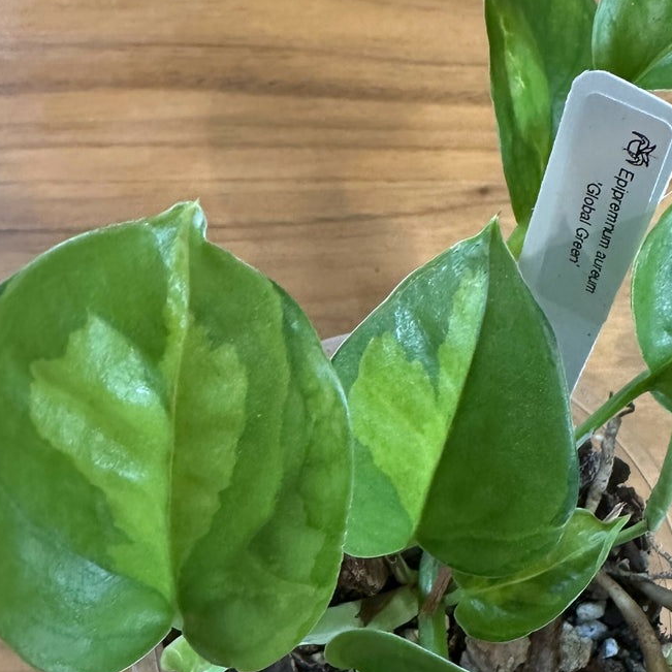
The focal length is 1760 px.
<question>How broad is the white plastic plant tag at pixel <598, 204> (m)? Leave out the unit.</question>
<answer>0.020</answer>
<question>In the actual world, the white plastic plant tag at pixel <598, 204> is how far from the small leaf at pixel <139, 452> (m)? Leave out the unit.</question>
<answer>0.098</answer>
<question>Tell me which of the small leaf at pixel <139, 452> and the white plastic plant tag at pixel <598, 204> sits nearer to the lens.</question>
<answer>small leaf</answer>
